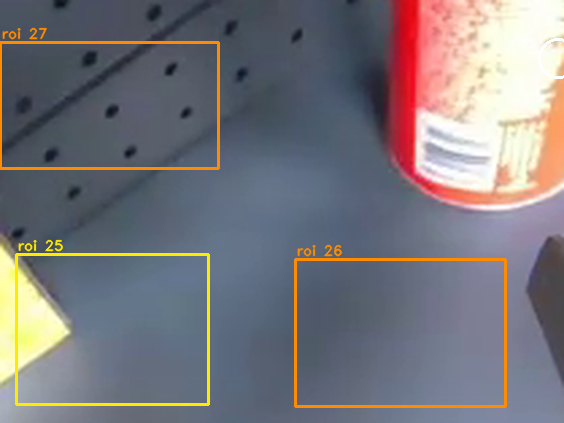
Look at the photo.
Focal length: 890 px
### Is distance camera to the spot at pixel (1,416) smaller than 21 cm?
No.

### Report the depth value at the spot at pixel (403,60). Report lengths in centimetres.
26.9 cm.

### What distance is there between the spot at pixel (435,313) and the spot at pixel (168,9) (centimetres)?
12.6 cm.

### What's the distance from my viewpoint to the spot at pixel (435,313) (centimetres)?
28.6 cm.

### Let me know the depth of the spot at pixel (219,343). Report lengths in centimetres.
28.8 cm.

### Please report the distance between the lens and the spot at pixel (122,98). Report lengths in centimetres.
29.3 cm.

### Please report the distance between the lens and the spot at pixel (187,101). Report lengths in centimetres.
31.5 cm.

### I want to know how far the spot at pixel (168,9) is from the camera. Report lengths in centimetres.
28.2 cm.

